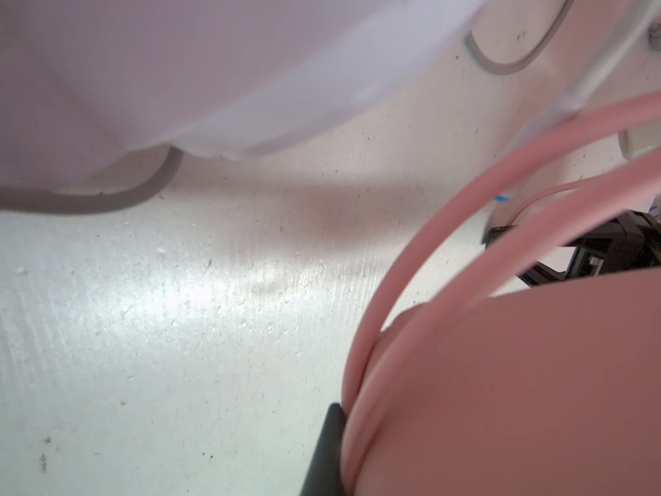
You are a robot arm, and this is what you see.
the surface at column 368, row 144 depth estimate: 156 mm
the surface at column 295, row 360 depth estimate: 187 mm
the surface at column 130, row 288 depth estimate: 126 mm
